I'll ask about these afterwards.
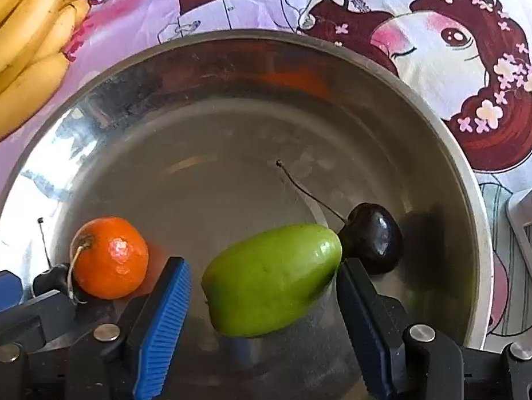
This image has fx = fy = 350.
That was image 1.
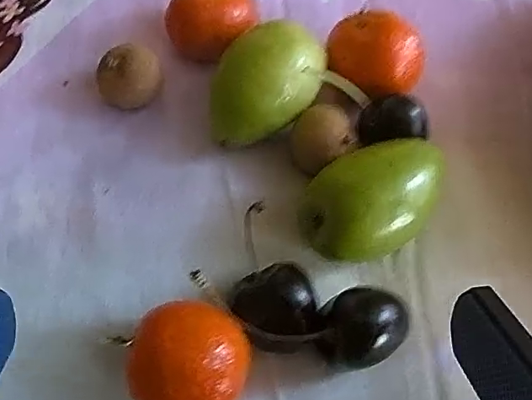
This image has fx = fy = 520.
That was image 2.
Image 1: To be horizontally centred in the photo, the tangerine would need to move right.
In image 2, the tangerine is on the right.
